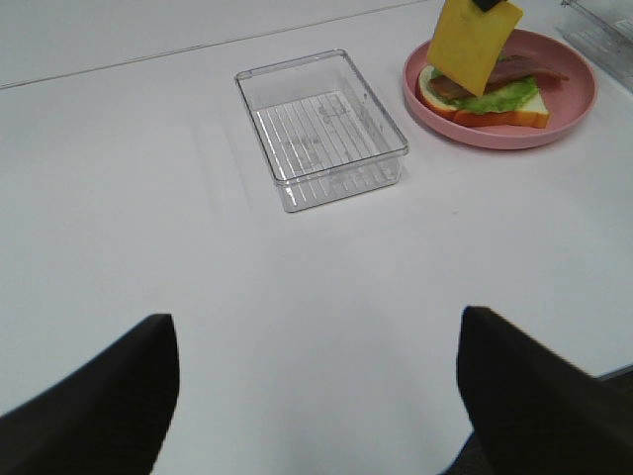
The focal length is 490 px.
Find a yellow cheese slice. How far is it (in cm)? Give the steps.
Position in the image: (469, 40)
Opposite edges: (438, 21), (500, 53)
Size in pixels = √((500 − 438)² + (53 − 21)²) = 70 px
True size ≈ 7.2 cm
Distance = focal length × true size ÷ size in pixels = 490 × 7.2 ÷ 70 = 50.4 cm
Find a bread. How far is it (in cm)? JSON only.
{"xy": [532, 114], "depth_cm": 52.2}
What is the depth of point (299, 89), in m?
0.589
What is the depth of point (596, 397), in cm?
7.8
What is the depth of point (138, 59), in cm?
67.6
